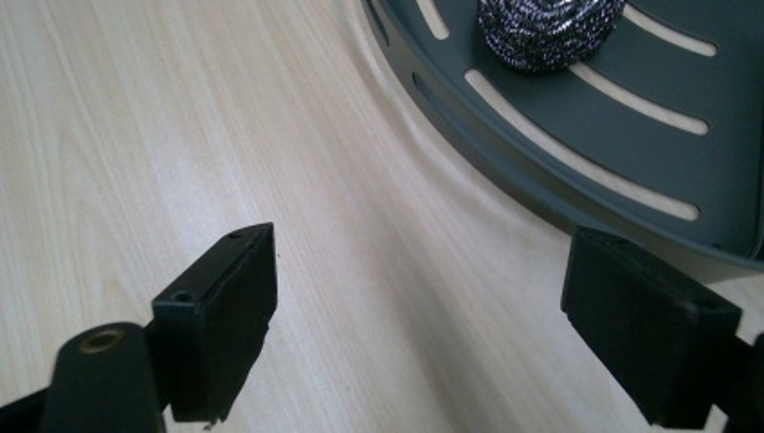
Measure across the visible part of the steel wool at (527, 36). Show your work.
Physical size ≈ 5.0 cm
Endpoints: (483, 36), (606, 36)
Size in the image = 606 − 483 = 123 px
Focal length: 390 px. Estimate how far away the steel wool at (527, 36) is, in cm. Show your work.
Distance from the camera = focal length × physical size / size in the image = 390 × 5.0 / 123 = 15.9 cm
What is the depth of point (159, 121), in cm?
19.8
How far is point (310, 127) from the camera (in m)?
0.190
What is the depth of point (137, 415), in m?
0.047
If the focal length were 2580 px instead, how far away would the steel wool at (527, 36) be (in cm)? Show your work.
Distance from the camera = focal length × physical size / size in the image = 2580 × 5.0 / 123 = 104.9 cm
